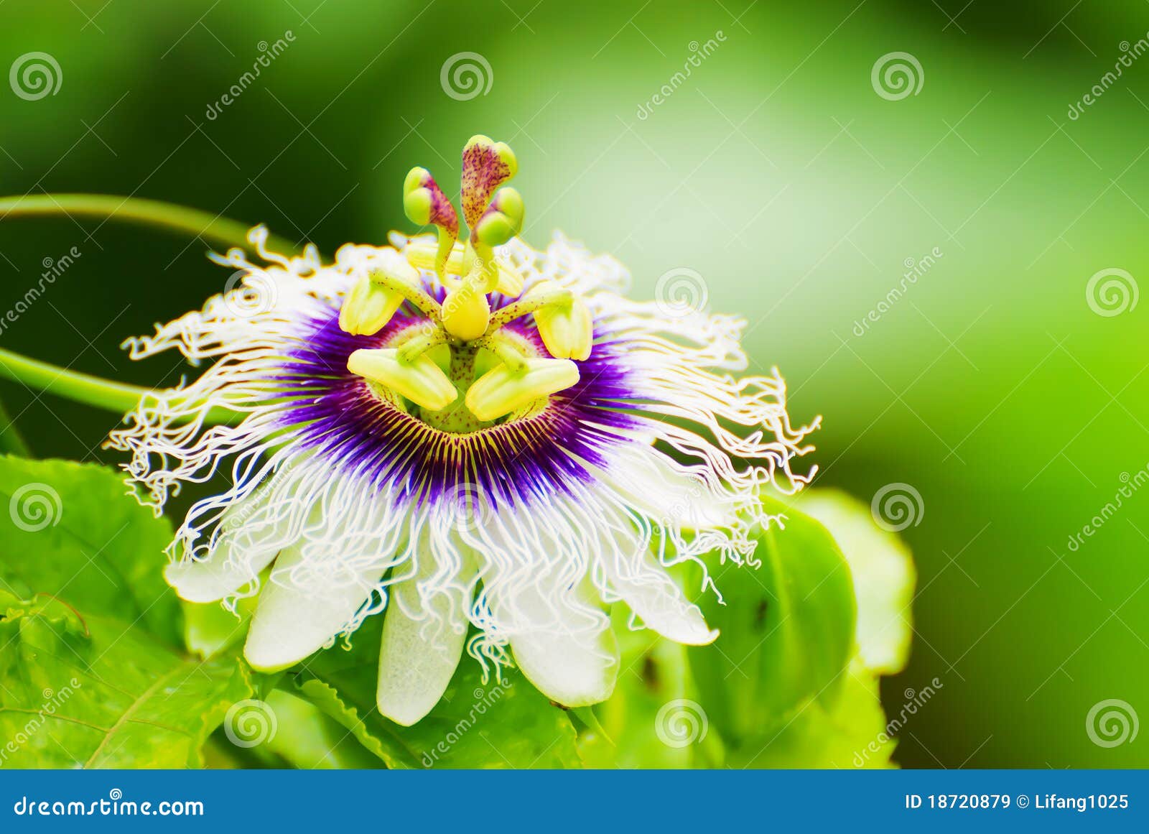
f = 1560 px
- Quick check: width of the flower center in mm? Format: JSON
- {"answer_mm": 22}
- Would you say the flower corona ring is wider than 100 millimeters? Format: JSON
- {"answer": false}
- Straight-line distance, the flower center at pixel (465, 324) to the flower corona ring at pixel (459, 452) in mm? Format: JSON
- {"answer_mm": 12}
